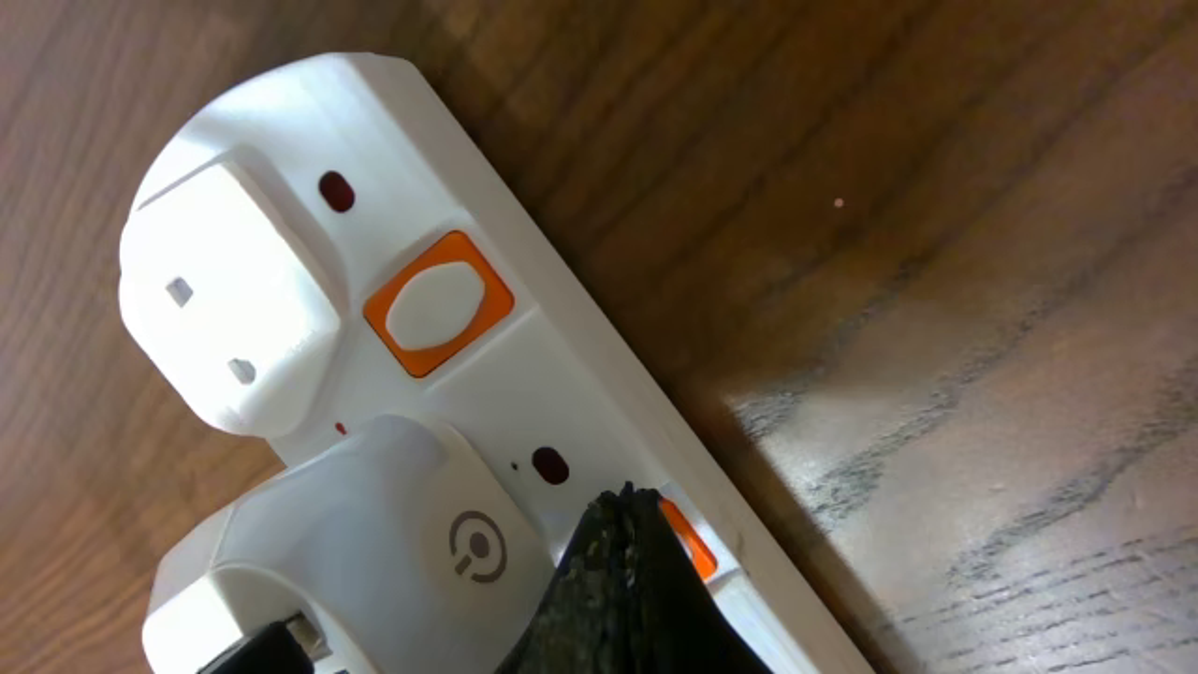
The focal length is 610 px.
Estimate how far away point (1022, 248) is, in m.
0.09
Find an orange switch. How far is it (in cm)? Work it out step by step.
Location: (442, 300)
Edge pixels: (388, 345), (489, 264)
Size in the image = √((489 - 388)² + (345 - 264)²) = 129 px
True size ≈ 2.1 cm
Distance from the camera = focal length × true size / size in the image = 610 × 2.1 / 129 = 9.9 cm
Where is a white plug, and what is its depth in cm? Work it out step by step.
Location: (231, 317)
Edge pixels: (149, 201), (308, 407)
Size in the image = √((308 - 149)² + (407 - 201)²) = 260 px
True size ≈ 4.4 cm
Distance from the camera = focal length × true size / size in the image = 610 × 4.4 / 260 = 10.3 cm
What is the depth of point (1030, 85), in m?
0.08
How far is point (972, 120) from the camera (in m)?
0.08
